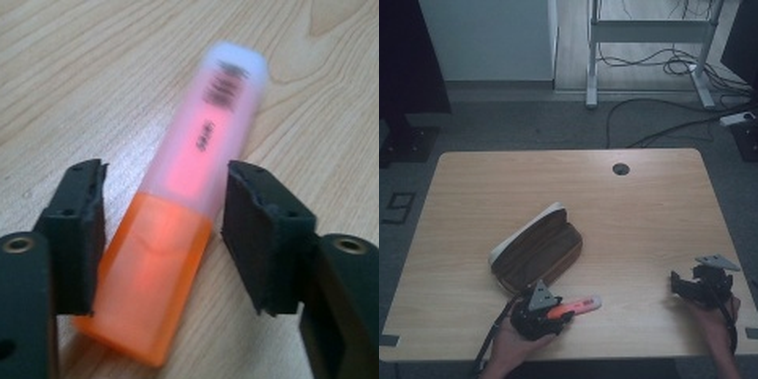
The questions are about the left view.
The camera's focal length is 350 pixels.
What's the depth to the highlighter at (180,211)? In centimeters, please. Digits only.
9.8
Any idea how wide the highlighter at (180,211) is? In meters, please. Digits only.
0.023
